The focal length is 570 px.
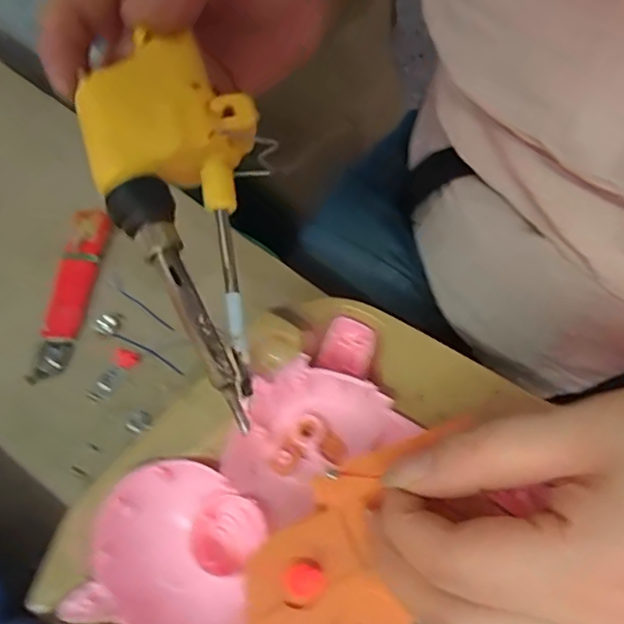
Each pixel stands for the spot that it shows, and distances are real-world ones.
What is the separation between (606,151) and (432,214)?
0.466 ft

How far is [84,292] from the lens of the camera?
322 millimetres

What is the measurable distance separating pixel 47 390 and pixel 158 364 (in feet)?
0.194

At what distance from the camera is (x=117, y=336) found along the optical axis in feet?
1.016

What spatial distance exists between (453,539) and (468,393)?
4.31 inches

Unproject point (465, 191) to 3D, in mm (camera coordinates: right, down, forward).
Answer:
(88, -69, 330)

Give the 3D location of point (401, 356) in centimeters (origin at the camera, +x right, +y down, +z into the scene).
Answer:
(4.0, 2.0, 25.5)

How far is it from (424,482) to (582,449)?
4.4 cm

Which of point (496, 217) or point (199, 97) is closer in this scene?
point (199, 97)

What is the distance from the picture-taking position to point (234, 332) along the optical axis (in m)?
0.170

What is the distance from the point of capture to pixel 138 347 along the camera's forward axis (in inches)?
11.95

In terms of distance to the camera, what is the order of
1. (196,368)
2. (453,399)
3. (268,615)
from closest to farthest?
(268,615)
(453,399)
(196,368)

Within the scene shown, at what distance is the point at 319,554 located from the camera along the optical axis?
0.579 ft

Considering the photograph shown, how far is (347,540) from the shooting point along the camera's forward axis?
179 millimetres

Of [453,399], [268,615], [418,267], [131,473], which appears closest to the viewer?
[268,615]

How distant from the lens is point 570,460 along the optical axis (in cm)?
14.6

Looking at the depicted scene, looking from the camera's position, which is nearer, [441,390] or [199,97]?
[199,97]

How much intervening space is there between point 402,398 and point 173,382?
0.119 metres

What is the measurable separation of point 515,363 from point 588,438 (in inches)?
7.34

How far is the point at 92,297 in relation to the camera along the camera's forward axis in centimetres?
32.2

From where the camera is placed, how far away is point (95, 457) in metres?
0.281

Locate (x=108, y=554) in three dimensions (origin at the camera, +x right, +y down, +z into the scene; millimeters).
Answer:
(-77, 92, 215)
